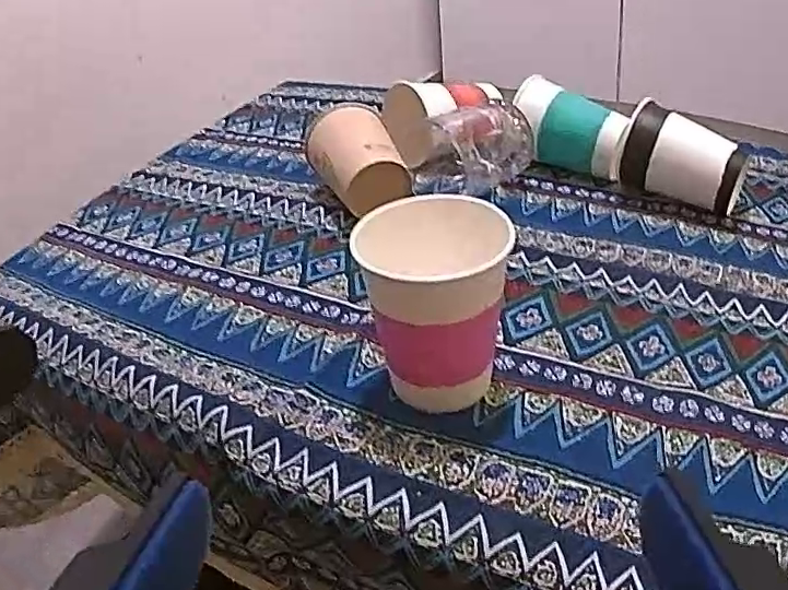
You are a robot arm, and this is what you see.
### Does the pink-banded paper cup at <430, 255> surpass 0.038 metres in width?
yep

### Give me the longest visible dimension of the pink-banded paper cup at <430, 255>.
Best guess, 0.107 metres.

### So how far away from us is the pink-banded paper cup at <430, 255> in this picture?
Its depth is about 0.319 metres.

